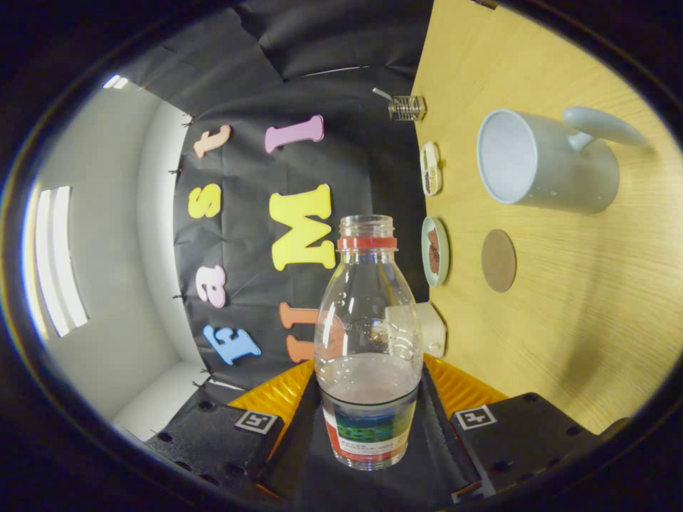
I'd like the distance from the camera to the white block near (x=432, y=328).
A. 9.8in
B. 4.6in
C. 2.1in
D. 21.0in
D.
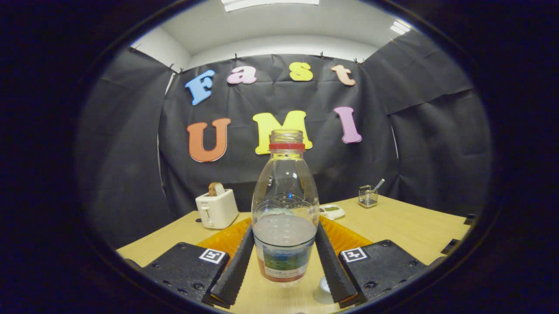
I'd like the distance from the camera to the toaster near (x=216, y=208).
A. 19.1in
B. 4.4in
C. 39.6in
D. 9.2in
A.
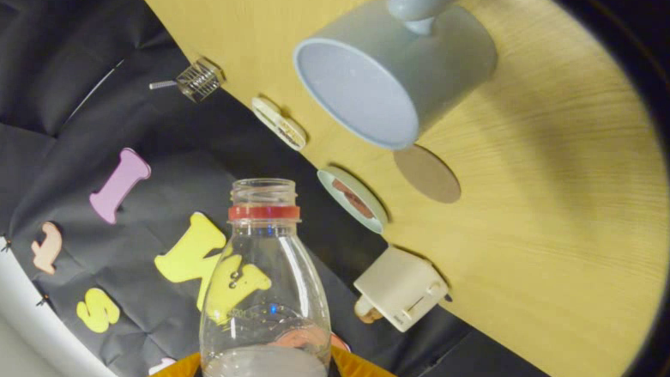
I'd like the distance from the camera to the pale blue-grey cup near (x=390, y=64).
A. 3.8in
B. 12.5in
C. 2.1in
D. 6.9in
A.
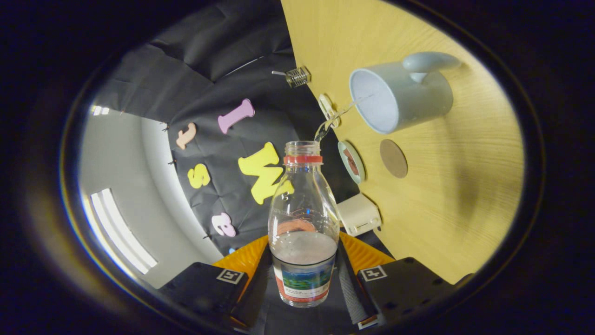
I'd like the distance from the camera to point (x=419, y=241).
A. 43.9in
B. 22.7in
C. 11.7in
C.
